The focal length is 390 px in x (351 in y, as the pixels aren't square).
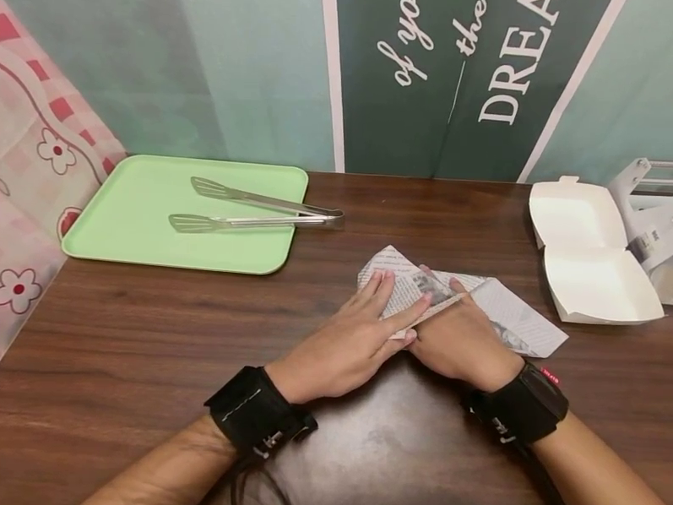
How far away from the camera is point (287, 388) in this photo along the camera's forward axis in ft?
1.133

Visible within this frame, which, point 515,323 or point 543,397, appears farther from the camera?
point 515,323

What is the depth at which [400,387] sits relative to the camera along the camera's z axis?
0.437 meters

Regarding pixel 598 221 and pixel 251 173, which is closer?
pixel 598 221

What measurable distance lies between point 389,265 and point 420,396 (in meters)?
0.167

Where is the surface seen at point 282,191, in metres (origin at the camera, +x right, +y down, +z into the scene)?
(-0.081, -0.102, 0.596)

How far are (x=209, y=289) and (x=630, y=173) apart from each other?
600 mm

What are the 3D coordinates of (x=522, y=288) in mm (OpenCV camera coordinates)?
(247, 52, 499)

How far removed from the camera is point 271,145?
2.023ft

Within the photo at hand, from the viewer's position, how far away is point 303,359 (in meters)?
0.362

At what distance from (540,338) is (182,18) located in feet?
1.899

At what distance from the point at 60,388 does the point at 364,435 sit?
33.4cm

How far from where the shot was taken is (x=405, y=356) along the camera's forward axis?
0.454 meters

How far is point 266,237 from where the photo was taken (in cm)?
54.7

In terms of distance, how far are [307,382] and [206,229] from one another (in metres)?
0.305

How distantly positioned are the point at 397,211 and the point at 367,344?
28.6 cm

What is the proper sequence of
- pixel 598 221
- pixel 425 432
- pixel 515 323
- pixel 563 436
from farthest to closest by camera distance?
pixel 598 221
pixel 515 323
pixel 425 432
pixel 563 436

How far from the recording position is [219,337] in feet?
1.569

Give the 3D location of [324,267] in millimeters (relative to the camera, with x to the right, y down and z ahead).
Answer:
(-15, 23, 538)

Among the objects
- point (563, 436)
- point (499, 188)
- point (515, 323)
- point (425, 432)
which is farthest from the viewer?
point (499, 188)

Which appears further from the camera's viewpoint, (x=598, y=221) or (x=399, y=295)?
(x=598, y=221)

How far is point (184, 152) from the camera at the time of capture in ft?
2.133

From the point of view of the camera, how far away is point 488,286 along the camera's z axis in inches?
19.43
